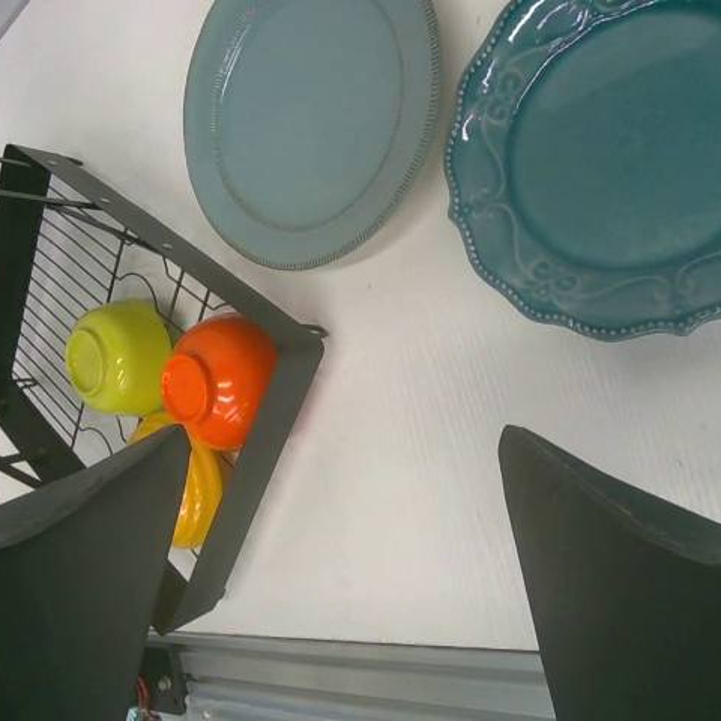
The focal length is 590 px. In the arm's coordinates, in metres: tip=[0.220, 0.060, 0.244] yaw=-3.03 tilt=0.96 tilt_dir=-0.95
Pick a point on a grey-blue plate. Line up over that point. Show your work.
Grey-blue plate: pixel (314, 93)
Where the gripper would land: (574, 368)
Gap right in the picture: about -0.170 m
Gap up in the picture: about 0.184 m
Picture right, in the arm's axes = (cos(yaw), sin(yaw)) = (cos(-3.03), sin(-3.03)) = (-0.994, -0.111)
Picture up, in the arm's axes = (-sin(yaw), cos(yaw)) = (0.111, -0.994)
Move = gap right * picture right + gap up * picture up = -0.170 * (-0.994, -0.111) + 0.184 * (0.111, -0.994) = (0.189, -0.164) m
Target = tip + move = (0.220, 0.060) + (0.189, -0.164) = (0.409, -0.104) m
Distance to move = sqrt(0.189^2 + (-0.164)^2) = 0.250 m
Lined up already (within 0.02 m)? 0.250 >= 0.02, so no
